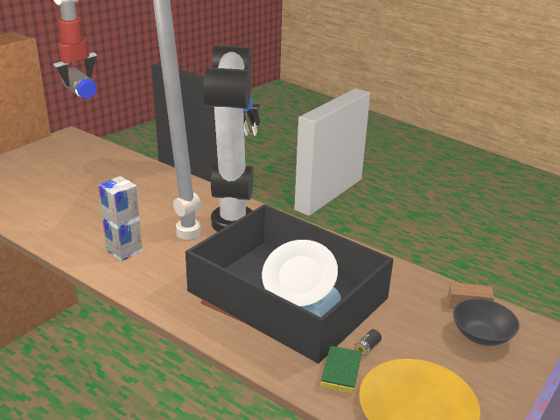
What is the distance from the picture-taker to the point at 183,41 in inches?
175.87

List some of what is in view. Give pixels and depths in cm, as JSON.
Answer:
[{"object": "block", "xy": [467, 293], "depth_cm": 159.3}, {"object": "plate", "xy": [300, 271], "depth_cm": 155.3}]

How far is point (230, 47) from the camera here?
1950 mm

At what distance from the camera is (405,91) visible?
4.530 m

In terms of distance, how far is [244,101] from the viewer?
161.4 centimetres

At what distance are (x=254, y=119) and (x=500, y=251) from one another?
66.34 inches

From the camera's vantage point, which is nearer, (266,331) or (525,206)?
(266,331)

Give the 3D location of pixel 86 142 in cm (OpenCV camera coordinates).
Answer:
(-69.9, -24.4, 237.7)

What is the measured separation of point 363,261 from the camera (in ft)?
5.353

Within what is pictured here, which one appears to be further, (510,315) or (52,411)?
(52,411)

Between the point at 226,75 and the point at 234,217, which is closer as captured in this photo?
the point at 226,75

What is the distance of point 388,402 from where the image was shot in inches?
52.75

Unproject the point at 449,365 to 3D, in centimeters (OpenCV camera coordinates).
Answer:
(37.0, 34.0, 144.2)

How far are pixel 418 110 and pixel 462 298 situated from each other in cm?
309.4

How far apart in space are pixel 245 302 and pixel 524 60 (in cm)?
300.9

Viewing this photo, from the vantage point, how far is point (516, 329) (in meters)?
1.485

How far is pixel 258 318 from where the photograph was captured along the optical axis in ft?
4.935

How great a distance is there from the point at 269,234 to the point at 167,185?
1.537 feet
